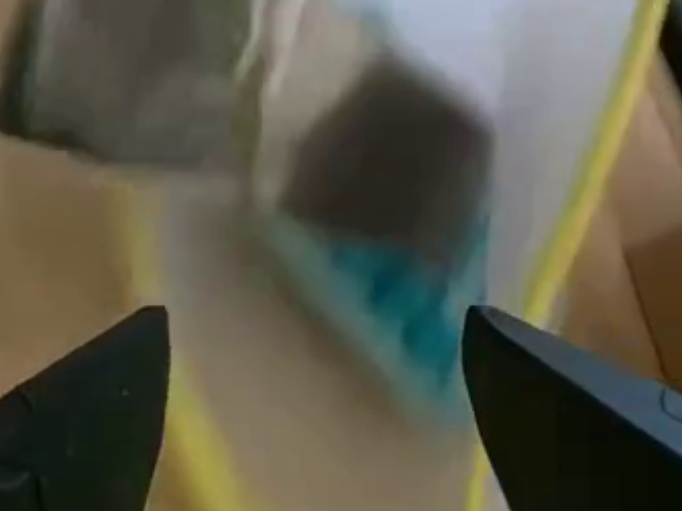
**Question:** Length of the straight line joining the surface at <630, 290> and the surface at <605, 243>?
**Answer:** 3.0 centimeters or so.

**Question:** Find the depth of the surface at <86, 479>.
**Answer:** About 6.6 centimeters.

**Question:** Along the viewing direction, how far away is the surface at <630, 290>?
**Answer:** Around 40.8 centimeters.

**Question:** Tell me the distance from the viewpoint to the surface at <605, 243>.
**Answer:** I'd say 40.9 centimeters.

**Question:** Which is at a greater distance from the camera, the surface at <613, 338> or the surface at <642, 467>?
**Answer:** The surface at <613, 338> is further away.

